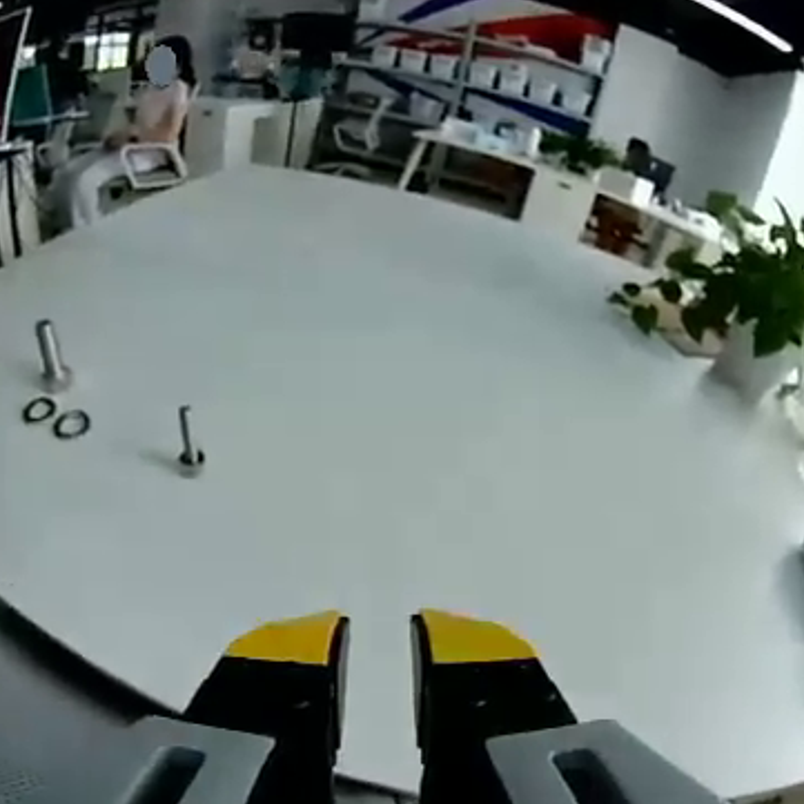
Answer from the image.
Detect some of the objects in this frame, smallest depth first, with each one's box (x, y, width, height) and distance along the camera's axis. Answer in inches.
1. silver metal bolt: [36, 318, 37, 74], 14.4 in
2. white cabinet: [521, 167, 76, 71], 103.7 in
3. computer monitor: [639, 158, 36, 40], 110.9 in
4. green potted plant: [539, 134, 80, 42], 114.9 in
5. white storage bin: [581, 36, 31, 37], 145.5 in
6. white storage bin: [497, 62, 33, 34], 164.7 in
7. white office chair: [314, 96, 80, 82], 166.8 in

